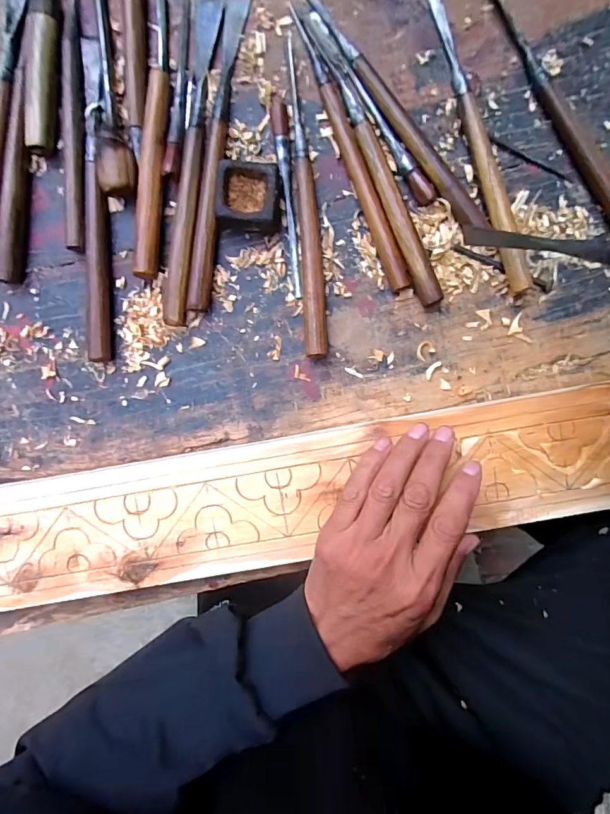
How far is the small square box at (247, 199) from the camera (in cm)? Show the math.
Opposite edges: (246, 161), (246, 228)
Physical span ≈ 5.3 cm
Span in the image = 228 - 161 = 67 px
Focal length ≈ 430 px
Distance from the camera = focal length * physical span / span in the image = 430 * 5.3 / 67 = 34.0 cm
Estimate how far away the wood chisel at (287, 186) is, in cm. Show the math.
Opposite edges: (275, 92), (301, 297)
Physical span ≈ 16.8 cm
Span in the image = sqrt((301 - 275)^2 + (297 - 92)^2) = 207 px
Distance from the camera = focal length * physical span / span in the image = 430 * 16.8 / 207 = 34.9 cm
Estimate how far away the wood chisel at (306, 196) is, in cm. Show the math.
Opposite edges: (291, 38), (312, 359)
Physical span ≈ 25.8 cm
Span in the image = sqrt((312 - 291)^2 + (359 - 38)^2) = 322 px
Distance from the camera = focal length * physical span / span in the image = 430 * 25.8 / 322 = 34.5 cm
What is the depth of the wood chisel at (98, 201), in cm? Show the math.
Opposite edges: (92, 38), (100, 362)
Physical span ≈ 26.1 cm
Span in the image = sqrt((100 - 92)^2 + (362 - 38)^2) = 324 px
Distance from the camera = focal length * physical span / span in the image = 430 * 26.1 / 324 = 34.6 cm
